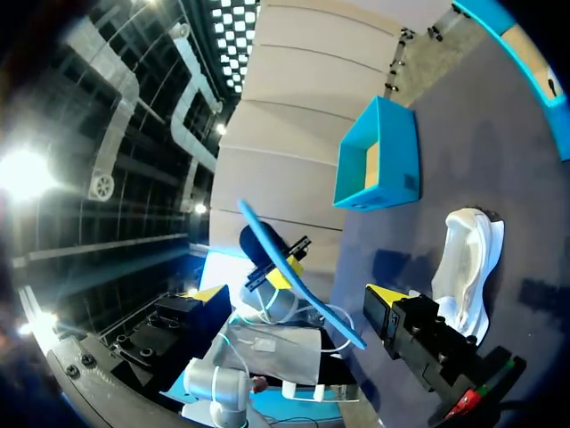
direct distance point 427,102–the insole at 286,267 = 58 cm
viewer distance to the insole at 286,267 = 18 cm
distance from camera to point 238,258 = 193 cm
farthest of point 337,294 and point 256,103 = point 256,103
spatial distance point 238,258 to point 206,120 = 507 cm
